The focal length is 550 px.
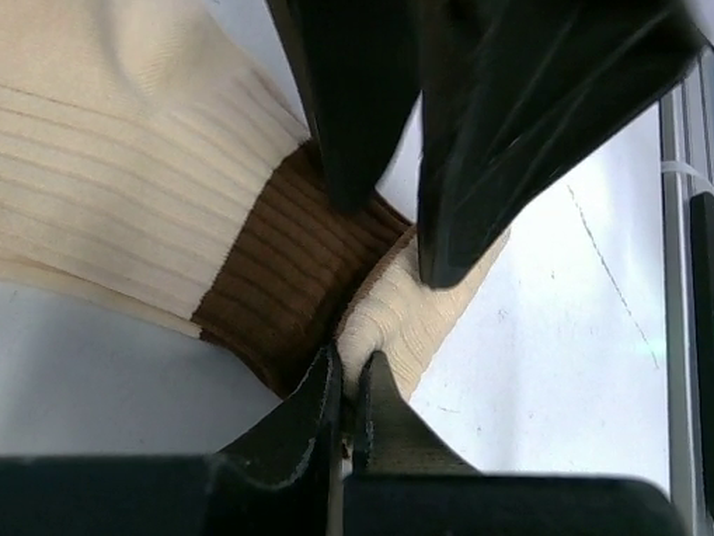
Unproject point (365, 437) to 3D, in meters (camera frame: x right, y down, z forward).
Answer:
(0.001, 0.027, 0.087)

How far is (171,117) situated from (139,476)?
14.2cm

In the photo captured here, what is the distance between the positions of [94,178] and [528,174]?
0.349ft

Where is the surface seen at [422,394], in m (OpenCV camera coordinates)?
(0.022, 0.042, 0.178)

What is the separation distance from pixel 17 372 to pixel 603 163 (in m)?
0.28

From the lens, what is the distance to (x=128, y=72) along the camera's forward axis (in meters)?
0.16

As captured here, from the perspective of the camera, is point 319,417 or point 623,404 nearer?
point 319,417

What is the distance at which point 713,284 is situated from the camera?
300 millimetres

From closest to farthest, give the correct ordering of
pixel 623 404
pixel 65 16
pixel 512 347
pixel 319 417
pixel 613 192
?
pixel 319 417 → pixel 65 16 → pixel 512 347 → pixel 623 404 → pixel 613 192

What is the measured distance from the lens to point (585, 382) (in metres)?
0.23

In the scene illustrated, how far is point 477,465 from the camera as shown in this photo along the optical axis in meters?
0.18

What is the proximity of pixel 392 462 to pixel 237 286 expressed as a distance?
81mm

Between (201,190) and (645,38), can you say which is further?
(201,190)

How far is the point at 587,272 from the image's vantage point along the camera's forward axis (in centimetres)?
25.4

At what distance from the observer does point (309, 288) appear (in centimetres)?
15.5

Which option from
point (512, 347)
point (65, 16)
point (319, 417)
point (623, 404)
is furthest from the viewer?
point (623, 404)

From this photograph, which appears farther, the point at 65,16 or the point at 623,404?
the point at 623,404

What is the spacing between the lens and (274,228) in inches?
6.13

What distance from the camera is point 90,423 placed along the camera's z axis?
0.12m

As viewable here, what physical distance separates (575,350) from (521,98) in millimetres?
152

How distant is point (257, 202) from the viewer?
0.16 m

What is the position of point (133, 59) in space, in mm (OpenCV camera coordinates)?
(-62, -58, 158)

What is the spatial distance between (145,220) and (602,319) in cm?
20.3
